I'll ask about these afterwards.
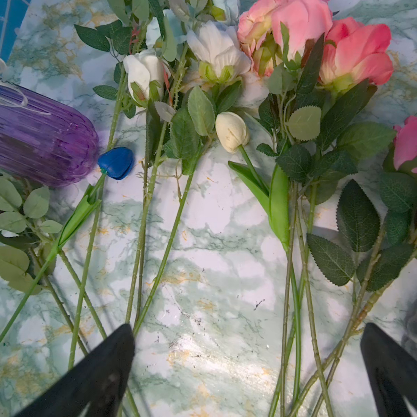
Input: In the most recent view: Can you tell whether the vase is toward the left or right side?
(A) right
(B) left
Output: (B) left
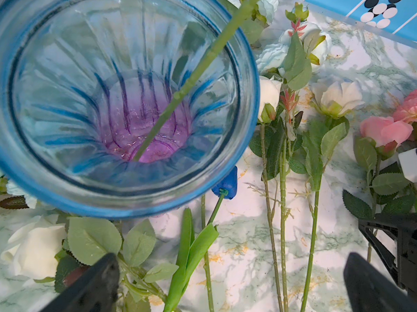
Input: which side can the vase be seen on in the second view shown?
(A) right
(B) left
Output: (B) left
